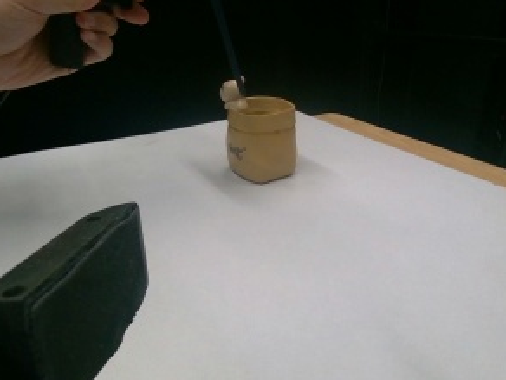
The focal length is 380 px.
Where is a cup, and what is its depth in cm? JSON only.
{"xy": [260, 137], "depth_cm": 38.6}
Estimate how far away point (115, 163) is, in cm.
45.7
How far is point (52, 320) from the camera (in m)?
0.057
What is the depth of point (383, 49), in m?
1.499
